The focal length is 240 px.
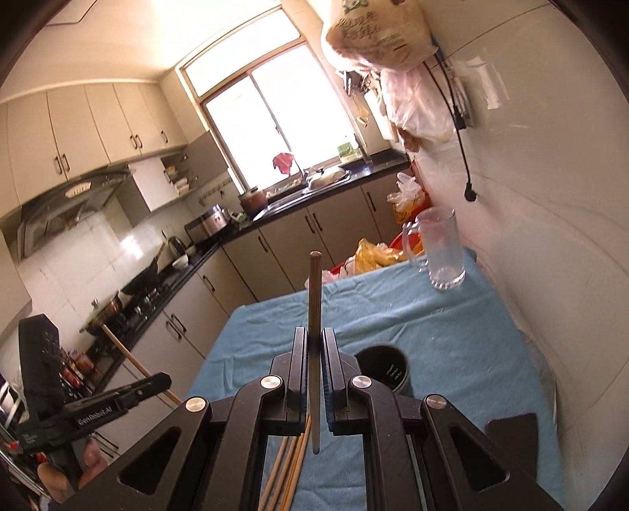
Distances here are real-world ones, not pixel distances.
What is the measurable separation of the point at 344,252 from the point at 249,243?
2.201ft

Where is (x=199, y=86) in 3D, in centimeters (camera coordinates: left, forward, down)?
(104.8, 161.1, -177.1)

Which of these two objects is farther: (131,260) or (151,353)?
(131,260)

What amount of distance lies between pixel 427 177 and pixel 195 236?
1.610 meters

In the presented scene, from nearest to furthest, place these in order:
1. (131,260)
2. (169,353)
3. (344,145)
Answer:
(169,353) → (131,260) → (344,145)

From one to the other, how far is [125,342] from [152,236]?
1160 millimetres

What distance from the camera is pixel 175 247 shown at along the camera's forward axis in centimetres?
177.0

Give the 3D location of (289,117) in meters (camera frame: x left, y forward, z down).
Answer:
(0.167, 1.728, -1.296)

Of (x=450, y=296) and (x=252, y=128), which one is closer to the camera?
(x=450, y=296)

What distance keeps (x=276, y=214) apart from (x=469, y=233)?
3.839 ft

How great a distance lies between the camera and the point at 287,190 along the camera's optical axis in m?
1.965

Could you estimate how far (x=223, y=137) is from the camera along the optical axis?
188.1 cm

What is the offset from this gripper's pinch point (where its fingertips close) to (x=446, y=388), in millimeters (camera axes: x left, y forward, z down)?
(-193, 145, 130)

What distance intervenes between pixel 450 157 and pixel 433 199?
49.9cm

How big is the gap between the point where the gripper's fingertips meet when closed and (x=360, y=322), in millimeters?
364

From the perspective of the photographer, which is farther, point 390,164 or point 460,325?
point 390,164

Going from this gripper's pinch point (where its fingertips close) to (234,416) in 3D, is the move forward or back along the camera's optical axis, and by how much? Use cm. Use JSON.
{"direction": "back", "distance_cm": 6.9}

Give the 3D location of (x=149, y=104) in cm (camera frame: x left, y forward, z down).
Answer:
(141.4, 137.5, -147.6)

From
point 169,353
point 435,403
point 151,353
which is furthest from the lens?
point 169,353

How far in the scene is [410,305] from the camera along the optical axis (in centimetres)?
44.5

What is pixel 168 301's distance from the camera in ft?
3.801

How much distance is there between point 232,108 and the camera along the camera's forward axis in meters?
1.735

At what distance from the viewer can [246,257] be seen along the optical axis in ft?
5.748

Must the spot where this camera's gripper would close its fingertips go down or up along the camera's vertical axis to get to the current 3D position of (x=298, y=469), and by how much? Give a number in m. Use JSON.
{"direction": "down", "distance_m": 0.244}

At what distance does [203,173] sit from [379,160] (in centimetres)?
155.4

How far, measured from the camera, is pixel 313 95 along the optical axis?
5.230 ft

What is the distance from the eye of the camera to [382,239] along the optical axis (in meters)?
1.510
